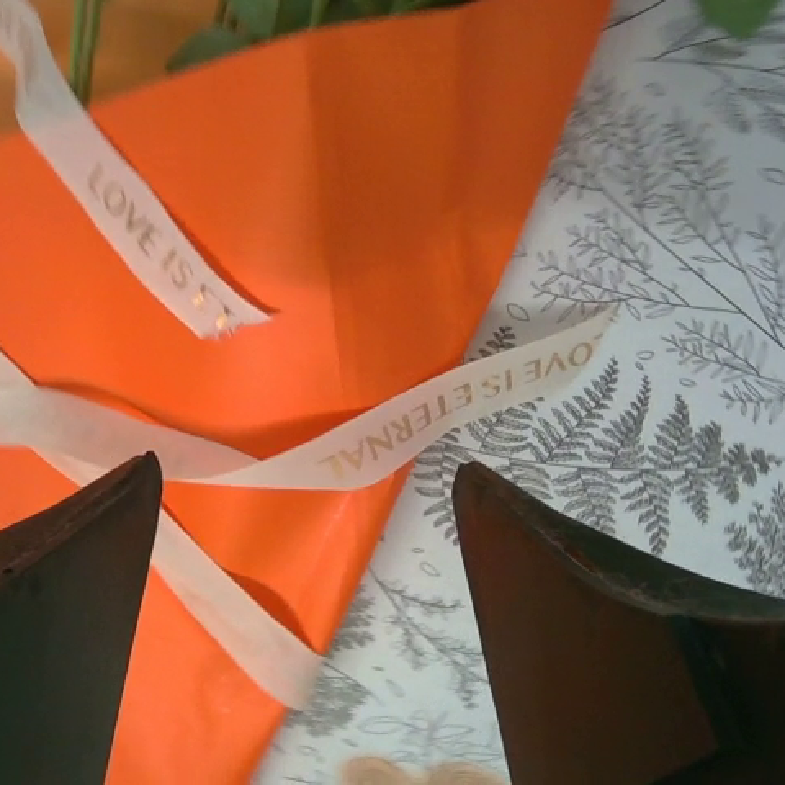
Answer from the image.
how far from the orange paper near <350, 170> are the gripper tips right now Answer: 91 mm
